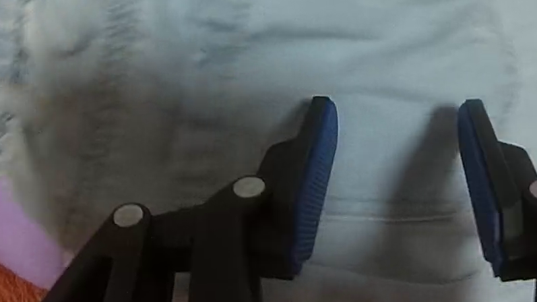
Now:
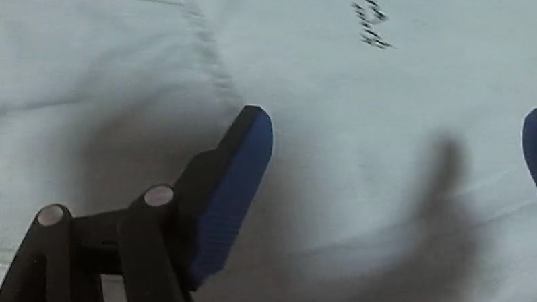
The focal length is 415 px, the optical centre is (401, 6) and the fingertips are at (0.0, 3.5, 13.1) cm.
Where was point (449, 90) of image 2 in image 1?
out of view
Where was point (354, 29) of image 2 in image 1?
out of view
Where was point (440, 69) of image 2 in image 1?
out of view
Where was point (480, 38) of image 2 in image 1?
out of view
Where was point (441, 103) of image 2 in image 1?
out of view
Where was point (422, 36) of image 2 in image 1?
out of view
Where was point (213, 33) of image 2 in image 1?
[494, 1]
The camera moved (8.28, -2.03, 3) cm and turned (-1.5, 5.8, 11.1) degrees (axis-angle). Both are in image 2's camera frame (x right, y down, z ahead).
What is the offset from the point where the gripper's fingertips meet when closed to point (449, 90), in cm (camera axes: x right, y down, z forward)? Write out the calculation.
Same point in image 1: out of view, so can't triangulate
Depth ≈ 17.1 cm
Right of the camera = (x − centre x) × depth / focal length = (449 − 401) × 17.1 / 415 = 2.0 cm
Down from the camera = (y − centre y) × depth / focal length = (90 − 6) × 17.1 / 415 = 3.5 cm
Offset = (right, down, depth) − fingertips = (2.0, 3.5, 17.1) − (0.0, 3.5, 13.1) = (2.0, 0.0, 4.0) cm
Is that point where the fingertips would close? no
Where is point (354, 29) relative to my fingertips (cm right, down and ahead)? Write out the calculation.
Same point in image 1: out of view, so can't triangulate
Depth ≈ 16.7 cm
Right of the camera = (x − centre x) × depth / focal length = (354 − 401) × 16.7 / 415 = -1.9 cm
Down from the camera = (y − centre y) × depth / focal length = (29 − 6) × 16.7 / 415 = 0.9 cm
Offset = (right, down, depth) − fingertips = (-1.9, 0.9, 16.7) − (0.0, 3.5, 13.1) = (-1.9, -2.6, 3.6) cm
Is that point where the fingertips would close? no
